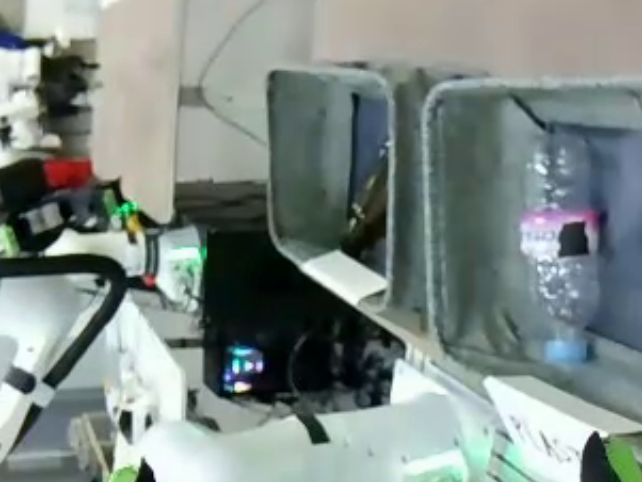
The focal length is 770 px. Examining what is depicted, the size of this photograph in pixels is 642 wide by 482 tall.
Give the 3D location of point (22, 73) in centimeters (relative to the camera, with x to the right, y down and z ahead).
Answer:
(-71.3, -40.6, 174.9)

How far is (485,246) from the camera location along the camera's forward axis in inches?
24.84

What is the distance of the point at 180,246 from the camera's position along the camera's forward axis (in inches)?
77.25

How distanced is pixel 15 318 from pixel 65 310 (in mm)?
58

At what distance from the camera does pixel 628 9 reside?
0.540 metres

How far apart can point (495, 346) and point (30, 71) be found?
1.496m

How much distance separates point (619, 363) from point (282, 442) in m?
0.472

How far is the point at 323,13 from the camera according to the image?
3.337 ft

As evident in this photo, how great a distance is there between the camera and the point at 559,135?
0.598 m

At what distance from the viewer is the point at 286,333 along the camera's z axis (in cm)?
265.7

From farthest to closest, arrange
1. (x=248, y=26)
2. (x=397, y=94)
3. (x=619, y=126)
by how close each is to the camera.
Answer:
1. (x=248, y=26)
2. (x=397, y=94)
3. (x=619, y=126)

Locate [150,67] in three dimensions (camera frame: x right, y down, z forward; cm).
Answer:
(-44.8, -45.9, 198.6)

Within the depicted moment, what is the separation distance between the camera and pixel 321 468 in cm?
90.1

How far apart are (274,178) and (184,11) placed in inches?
39.91

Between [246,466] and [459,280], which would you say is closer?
[459,280]

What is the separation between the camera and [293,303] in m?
2.088

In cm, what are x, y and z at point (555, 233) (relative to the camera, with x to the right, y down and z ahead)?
(17.1, -0.7, 55.1)

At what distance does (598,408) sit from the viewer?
51.4 centimetres

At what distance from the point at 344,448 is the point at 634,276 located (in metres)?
0.487

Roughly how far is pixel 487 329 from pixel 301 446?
0.355 metres

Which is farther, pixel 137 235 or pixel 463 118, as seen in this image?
pixel 137 235

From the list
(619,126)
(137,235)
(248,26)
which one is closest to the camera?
(619,126)
